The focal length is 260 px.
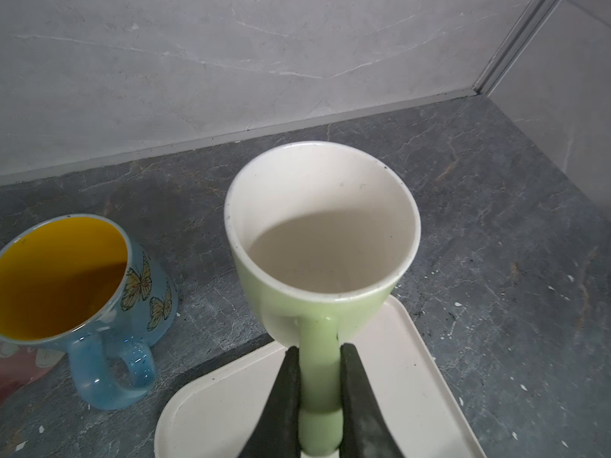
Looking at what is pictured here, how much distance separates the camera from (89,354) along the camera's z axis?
0.582 feet

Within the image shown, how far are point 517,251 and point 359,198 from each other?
391mm

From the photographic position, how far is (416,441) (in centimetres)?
25.7

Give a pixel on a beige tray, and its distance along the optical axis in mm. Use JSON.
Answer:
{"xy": [392, 376], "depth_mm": 280}

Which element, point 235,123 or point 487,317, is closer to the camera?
point 487,317

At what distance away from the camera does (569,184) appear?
461 mm

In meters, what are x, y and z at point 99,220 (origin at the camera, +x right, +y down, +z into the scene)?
(-0.157, -0.006, 0.208)

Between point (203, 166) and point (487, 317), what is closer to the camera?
point (487, 317)

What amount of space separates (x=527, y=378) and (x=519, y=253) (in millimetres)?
168

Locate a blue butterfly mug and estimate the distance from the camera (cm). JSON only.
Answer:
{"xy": [75, 286], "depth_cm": 24.7}

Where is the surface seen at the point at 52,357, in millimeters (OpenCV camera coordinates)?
(-222, 106, 248)

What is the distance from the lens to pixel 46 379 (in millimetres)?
256

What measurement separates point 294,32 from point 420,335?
40.8 cm

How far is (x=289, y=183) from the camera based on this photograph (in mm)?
134

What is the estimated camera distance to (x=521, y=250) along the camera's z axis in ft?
1.246

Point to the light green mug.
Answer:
(321,237)

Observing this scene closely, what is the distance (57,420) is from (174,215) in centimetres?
20.3

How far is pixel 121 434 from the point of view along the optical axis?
0.800 ft

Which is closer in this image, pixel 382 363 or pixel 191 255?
pixel 382 363

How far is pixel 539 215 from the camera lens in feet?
1.368
